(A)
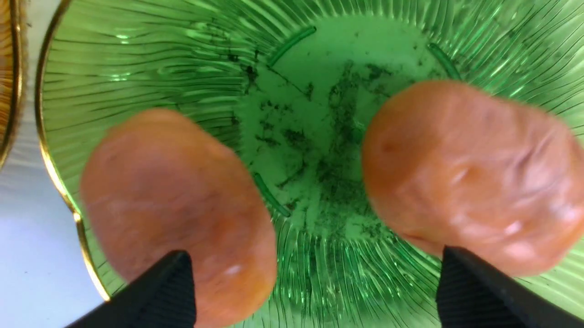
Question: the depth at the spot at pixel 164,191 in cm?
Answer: Approximately 14.0cm.

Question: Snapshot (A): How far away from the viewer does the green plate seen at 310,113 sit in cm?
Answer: Approximately 19.8cm.

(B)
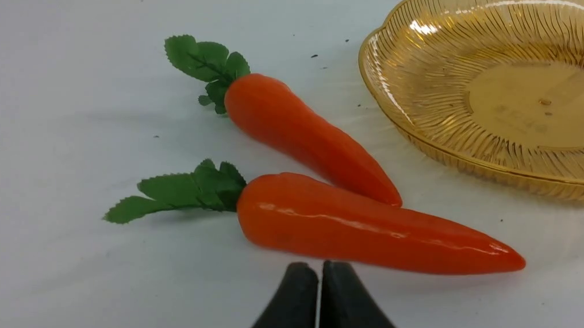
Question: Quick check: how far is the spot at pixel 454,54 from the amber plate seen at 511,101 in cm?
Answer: Approximately 6.4cm.

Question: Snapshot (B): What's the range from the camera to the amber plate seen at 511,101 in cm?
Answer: Approximately 35.5cm.

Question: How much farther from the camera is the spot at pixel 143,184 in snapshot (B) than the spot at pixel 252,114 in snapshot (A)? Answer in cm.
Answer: 6.8cm.

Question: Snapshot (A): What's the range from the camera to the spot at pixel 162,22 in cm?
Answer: Approximately 18.2cm.

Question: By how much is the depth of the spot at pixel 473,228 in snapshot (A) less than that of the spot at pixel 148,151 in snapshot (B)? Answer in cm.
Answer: 21.1cm.

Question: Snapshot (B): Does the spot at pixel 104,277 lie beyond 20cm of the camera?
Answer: Yes.

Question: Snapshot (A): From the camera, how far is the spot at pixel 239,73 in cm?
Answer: Approximately 19.5cm.

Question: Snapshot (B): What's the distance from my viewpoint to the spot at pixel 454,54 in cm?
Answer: Approximately 39.6cm.

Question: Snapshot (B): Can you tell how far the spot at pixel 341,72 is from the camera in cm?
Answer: Approximately 41.4cm.

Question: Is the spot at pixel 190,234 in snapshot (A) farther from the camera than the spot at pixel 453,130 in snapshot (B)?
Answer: No.

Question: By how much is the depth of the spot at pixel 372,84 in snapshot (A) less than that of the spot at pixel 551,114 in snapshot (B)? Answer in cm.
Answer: 14.9cm.

